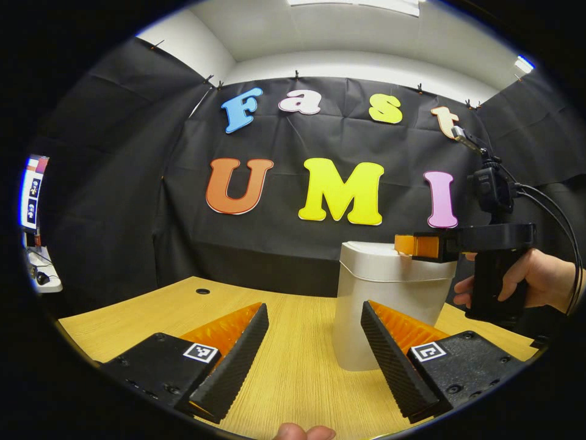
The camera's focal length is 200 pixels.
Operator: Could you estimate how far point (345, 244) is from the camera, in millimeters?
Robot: That's 378mm.
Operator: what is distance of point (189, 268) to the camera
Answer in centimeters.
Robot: That's 76.2cm.
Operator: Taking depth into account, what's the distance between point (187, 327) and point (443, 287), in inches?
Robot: The distance is about 21.3in.
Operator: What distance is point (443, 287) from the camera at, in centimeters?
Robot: Its depth is about 22.3cm.
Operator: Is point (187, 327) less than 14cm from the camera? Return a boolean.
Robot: False
